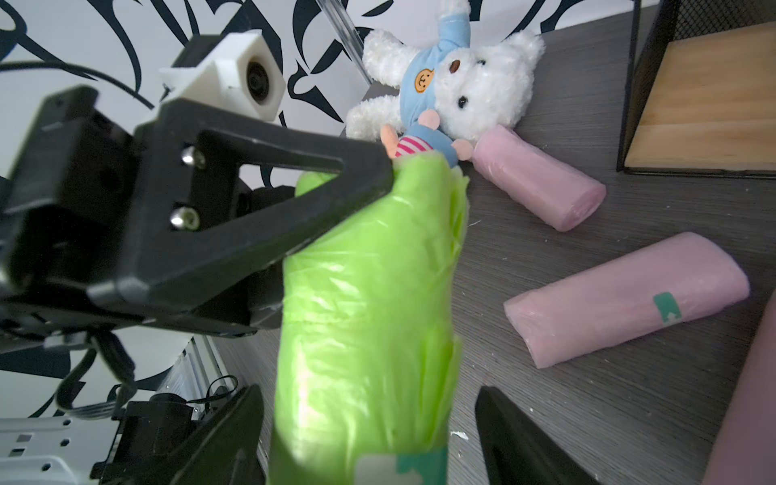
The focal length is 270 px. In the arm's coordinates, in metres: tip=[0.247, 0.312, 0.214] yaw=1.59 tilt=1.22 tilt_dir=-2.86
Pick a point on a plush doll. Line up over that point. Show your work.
Plush doll: pixel (462, 81)
Where the gripper would land: (375, 399)
Offset right in the picture ≈ 0.062 m
Offset up in the picture ≈ 0.329 m
Picture right, in the arm's axes = (cos(yaw), sin(yaw)) = (cos(1.59), sin(1.59)) = (-0.019, 1.000)
Picture up, in the arm's axes = (-sin(yaw), cos(yaw)) = (-1.000, -0.019)
Move = offset right · picture right + offset up · picture up = 0.062 · (-0.019, 1.000) + 0.329 · (-1.000, -0.019) = (-0.330, 0.056) m
New position = tip + move = (0.247, 0.312) + (-0.330, 0.056) = (-0.083, 0.368) m
Length of the move = √((-0.330)² + 0.056²) = 0.335 m
Lined up to begin with (within 0.02 m)? 0.335 ≥ 0.02, so no
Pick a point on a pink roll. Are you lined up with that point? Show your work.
Pink roll: pixel (675, 281)
Where the gripper would land: (375, 399)
Offset right in the picture ≈ 0.132 m
Offset up in the picture ≈ 0.074 m
Picture right, in the arm's axes = (cos(yaw), sin(yaw)) = (cos(1.59), sin(1.59)) = (-0.019, 1.000)
Picture up, in the arm's axes = (-sin(yaw), cos(yaw)) = (-1.000, -0.019)
Move = offset right · picture right + offset up · picture up = 0.132 · (-0.019, 1.000) + 0.074 · (-1.000, -0.019) = (-0.077, 0.131) m
New position = tip + move = (0.247, 0.312) + (-0.077, 0.131) = (0.170, 0.443) m
Length of the move = √((-0.077)² + 0.131²) = 0.152 m
Lined up (within 0.02 m)? 0.152 ≥ 0.02, so no
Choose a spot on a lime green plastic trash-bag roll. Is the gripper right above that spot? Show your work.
Lime green plastic trash-bag roll: pixel (370, 344)
Where the gripper would land: (375, 399)
Offset right in the picture ≈ 0.015 m
Offset up in the picture ≈ 0.008 m
Picture right, in the arm's axes = (cos(yaw), sin(yaw)) = (cos(1.59), sin(1.59)) = (-0.019, 1.000)
Picture up, in the arm's axes = (-sin(yaw), cos(yaw)) = (-1.000, -0.019)
Move = offset right · picture right + offset up · picture up = 0.015 · (-0.019, 1.000) + 0.008 · (-1.000, -0.019) = (-0.008, 0.015) m
New position = tip + move = (0.247, 0.312) + (-0.008, 0.015) = (0.239, 0.327) m
Length of the move = √((-0.008)² + 0.015²) = 0.017 m
Lined up (within 0.02 m)? 0.017 < 0.02, so yes
